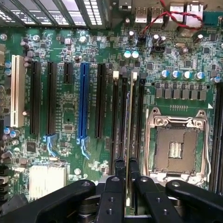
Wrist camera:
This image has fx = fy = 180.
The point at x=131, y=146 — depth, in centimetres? 22.5cm
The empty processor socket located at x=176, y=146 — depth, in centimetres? 22.4cm
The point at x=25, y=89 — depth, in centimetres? 23.0cm
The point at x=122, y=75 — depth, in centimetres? 22.0cm
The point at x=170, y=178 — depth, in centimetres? 22.5cm
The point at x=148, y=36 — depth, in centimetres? 22.1cm
